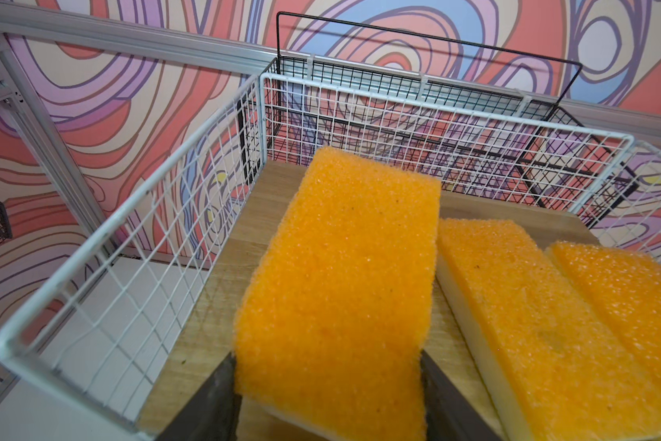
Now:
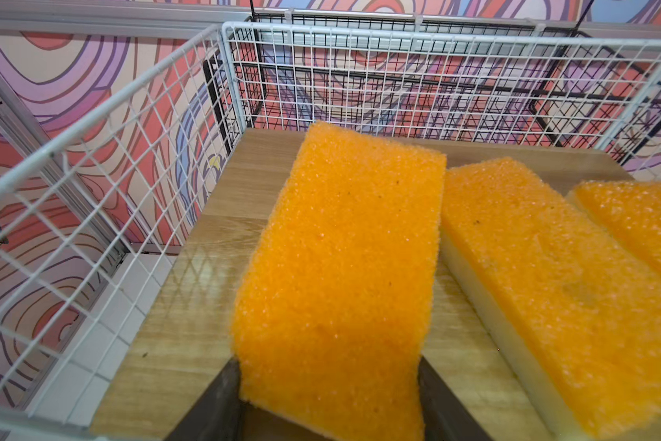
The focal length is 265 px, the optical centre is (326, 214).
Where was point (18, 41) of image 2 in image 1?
[50, 48]
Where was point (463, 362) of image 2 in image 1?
hidden
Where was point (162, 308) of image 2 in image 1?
[197, 321]
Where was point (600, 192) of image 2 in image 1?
[571, 251]
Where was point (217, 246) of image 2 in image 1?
[243, 269]
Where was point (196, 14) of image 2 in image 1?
[225, 49]
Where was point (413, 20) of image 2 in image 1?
[420, 79]
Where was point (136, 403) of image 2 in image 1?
[177, 403]
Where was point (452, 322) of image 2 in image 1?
[443, 355]
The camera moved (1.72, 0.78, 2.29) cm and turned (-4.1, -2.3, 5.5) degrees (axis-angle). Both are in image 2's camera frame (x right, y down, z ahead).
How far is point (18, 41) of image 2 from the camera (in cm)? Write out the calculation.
In image 1: (50, 48)
Lens distortion: small, but non-square pixels can throw off triangulation
Depth by eye: about 38.0 cm
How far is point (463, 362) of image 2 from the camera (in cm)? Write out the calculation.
In image 1: hidden, so can't triangulate
Depth by eye: about 10.5 cm
